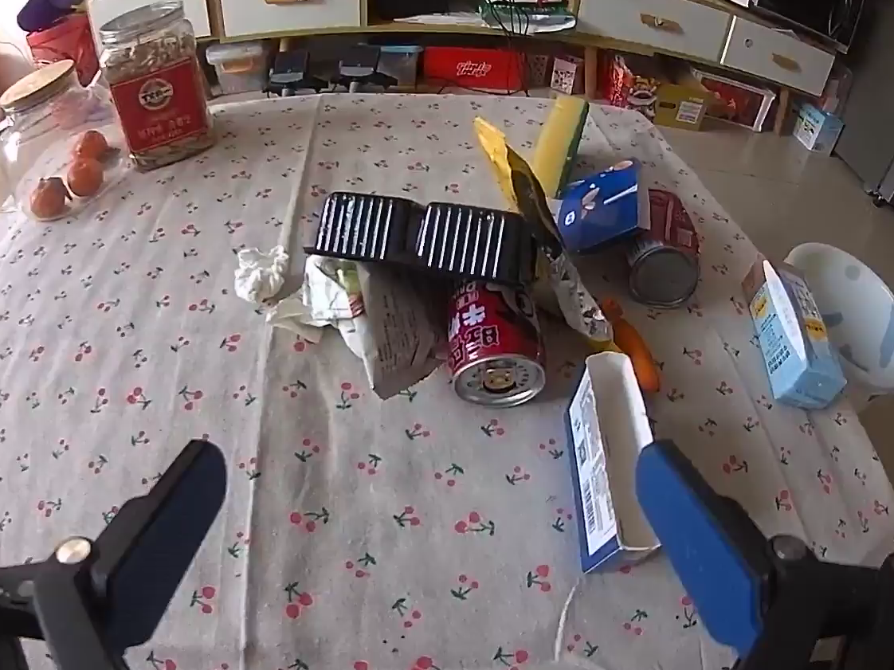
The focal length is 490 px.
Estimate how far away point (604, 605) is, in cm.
18.9
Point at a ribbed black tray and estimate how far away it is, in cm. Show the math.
Position in the image: (376, 229)
Endpoints: (321, 218), (534, 252)
Span in pixels = sqrt((534 - 321)^2 + (252 - 218)^2) = 216 px
Physical span ≈ 10.5 cm
Depth = focal length * physical span / span in pixels = 490 * 10.5 / 216 = 23.8 cm
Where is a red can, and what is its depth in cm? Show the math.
Position in the image: (496, 340)
Endpoints: (448, 343), (542, 343)
Span in pixels = 542 - 448 = 94 px
Physical span ≈ 4.7 cm
Depth = focal length * physical span / span in pixels = 490 * 4.7 / 94 = 24.5 cm
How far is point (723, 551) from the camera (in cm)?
6.5
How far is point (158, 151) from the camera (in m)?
0.403
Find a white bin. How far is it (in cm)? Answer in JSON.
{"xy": [841, 276], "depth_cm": 41.1}
